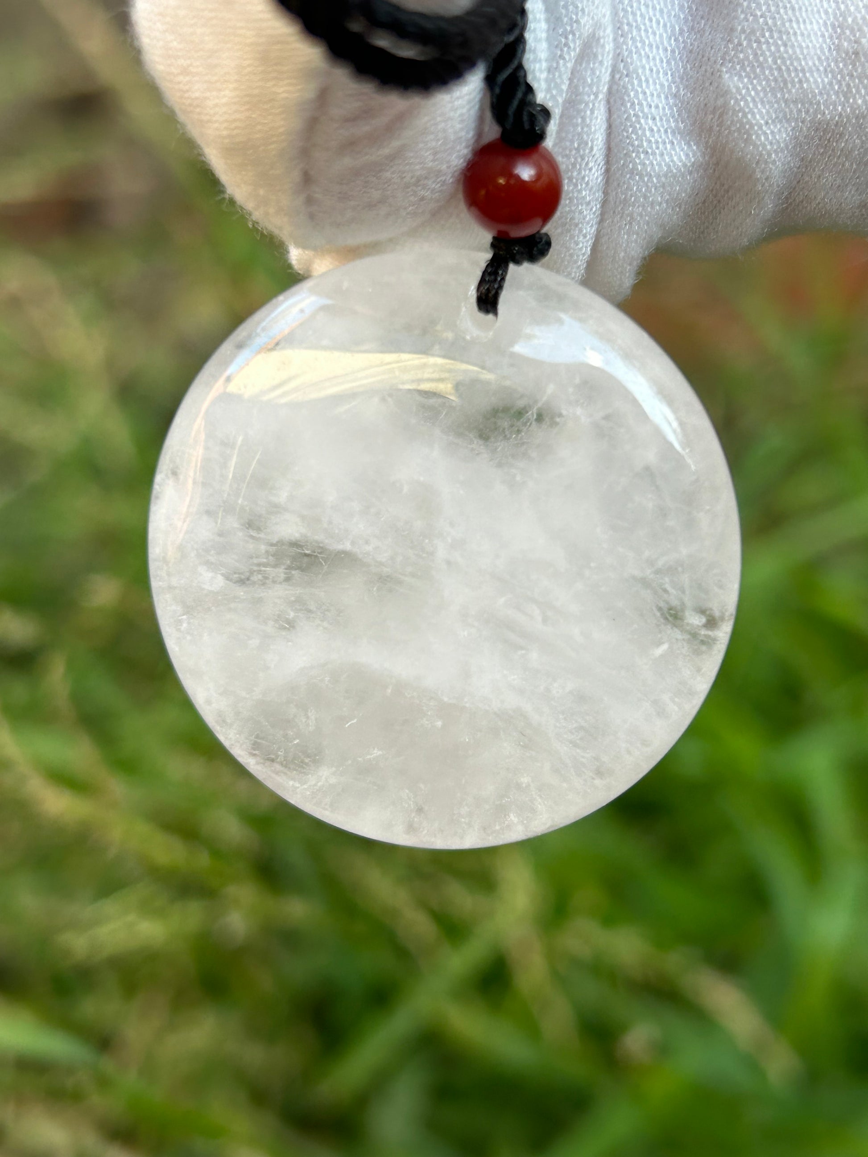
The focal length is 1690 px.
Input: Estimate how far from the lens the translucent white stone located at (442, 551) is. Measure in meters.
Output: ~0.107 meters
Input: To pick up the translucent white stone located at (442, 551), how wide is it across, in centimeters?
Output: ~3.7 centimeters
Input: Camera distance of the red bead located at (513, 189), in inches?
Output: ~4.0 inches
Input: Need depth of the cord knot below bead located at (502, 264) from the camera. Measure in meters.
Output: ~0.106 meters
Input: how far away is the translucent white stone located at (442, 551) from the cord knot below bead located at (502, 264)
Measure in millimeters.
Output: ~18 millimeters
